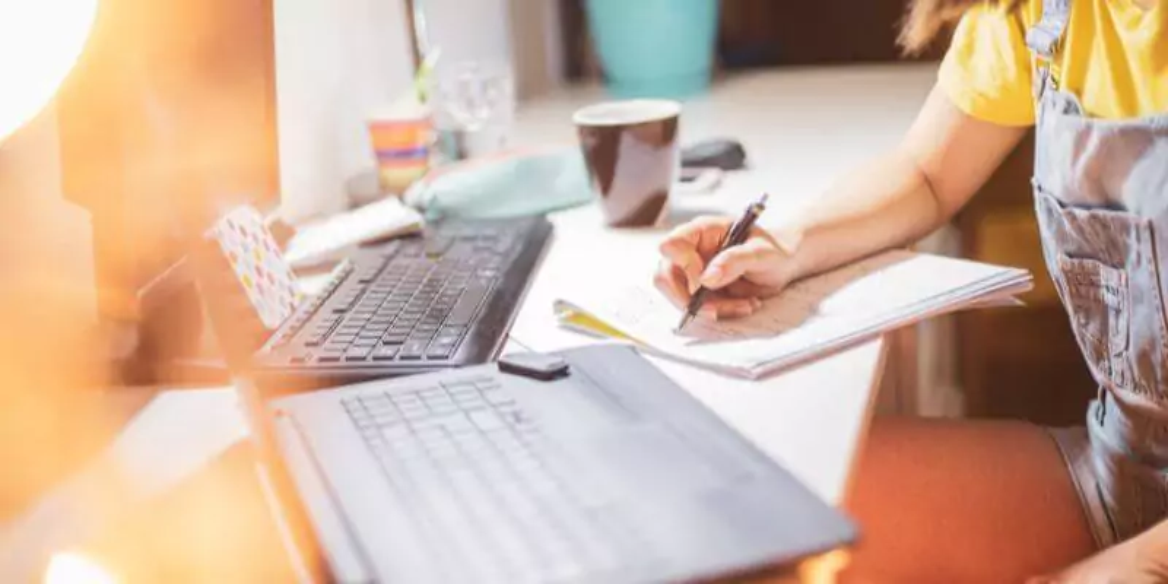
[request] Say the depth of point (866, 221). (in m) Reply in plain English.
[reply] The distance from the camera to point (866, 221) comes out to 1.43 m.
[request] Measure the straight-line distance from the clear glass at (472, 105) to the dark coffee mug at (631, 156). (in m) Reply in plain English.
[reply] distance from the clear glass at (472, 105) to the dark coffee mug at (631, 156) is roughly 0.36 m
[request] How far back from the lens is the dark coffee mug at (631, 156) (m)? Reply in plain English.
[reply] From the viewpoint of this photo, the dark coffee mug at (631, 156) is 1.53 m away.
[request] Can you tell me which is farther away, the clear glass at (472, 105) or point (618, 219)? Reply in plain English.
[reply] Comparing how far the clear glass at (472, 105) and point (618, 219) are from the camera, the farther is the clear glass at (472, 105).
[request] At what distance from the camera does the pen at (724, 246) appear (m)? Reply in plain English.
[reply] The distance between the lens and the pen at (724, 246) is 1.34 m.
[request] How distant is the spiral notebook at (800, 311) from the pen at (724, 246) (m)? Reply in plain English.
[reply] As the crow flies, the pen at (724, 246) to the spiral notebook at (800, 311) is 0.08 m.
